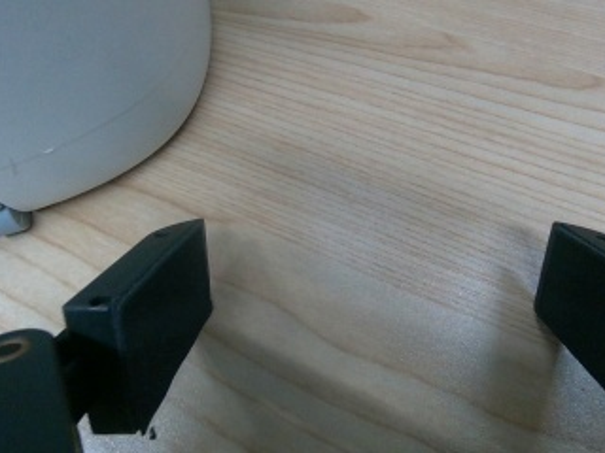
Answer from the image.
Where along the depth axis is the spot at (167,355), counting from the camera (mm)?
78 mm
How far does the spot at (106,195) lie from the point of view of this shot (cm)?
13.6 cm
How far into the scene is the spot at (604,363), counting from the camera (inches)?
2.8 in
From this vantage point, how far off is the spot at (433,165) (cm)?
12.8 cm
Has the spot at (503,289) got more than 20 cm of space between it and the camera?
no
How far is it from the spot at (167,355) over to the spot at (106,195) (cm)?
7.7 cm
